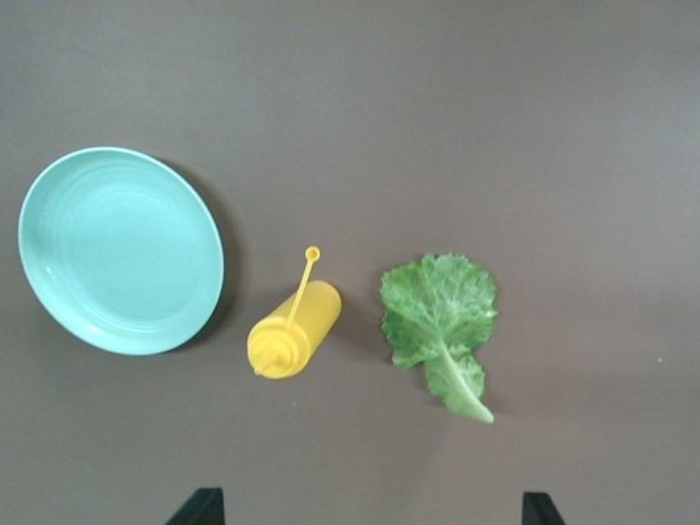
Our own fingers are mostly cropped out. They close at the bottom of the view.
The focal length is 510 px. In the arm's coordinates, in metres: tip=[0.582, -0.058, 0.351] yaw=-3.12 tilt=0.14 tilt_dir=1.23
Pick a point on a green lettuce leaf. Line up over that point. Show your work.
Green lettuce leaf: at (438, 299)
Where the gripper would land: (412, 296)
Offset right in the image ≈ 0.025 m
Offset up in the image ≈ -0.004 m
Image right, in the arm's axes = (cos(yaw), sin(yaw)) = (cos(-3.12), sin(-3.12)) = (-1.000, -0.022)
Image up, in the arm's axes = (-sin(yaw), cos(yaw)) = (0.022, -1.000)
Move = offset right × image right + offset up × image up = 0.025 × (-1.000, -0.022) + (-0.004) × (0.022, -1.000) = (-0.025, 0.003) m
Goal = tip + move = (0.582, -0.058) + (-0.025, 0.003) = (0.557, -0.055) m
Length of the move = √((-0.025)² + 0.003²) = 0.025 m
Lined up already (within 0.02 m)? 0.025 ≥ 0.02, so no
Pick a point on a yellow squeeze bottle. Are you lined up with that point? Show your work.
Yellow squeeze bottle: at (283, 341)
Where the gripper would land: (412, 296)
Offset right in the image ≈ -0.089 m
Offset up in the image ≈ -0.006 m
Image right, in the arm's axes = (cos(yaw), sin(yaw)) = (cos(-3.12), sin(-3.12)) = (-1.000, -0.022)
Image up, in the arm's axes = (-sin(yaw), cos(yaw)) = (0.022, -1.000)
Move = offset right × image right + offset up × image up = -0.089 × (-1.000, -0.022) + (-0.006) × (0.022, -1.000) = (0.089, 0.008) m
Goal = tip + move = (0.582, -0.058) + (0.089, 0.008) = (0.671, -0.050) m
Length of the move = √(0.089² + 0.008²) = 0.089 m
Lined up (within 0.02 m)? 0.089 ≥ 0.02, so no
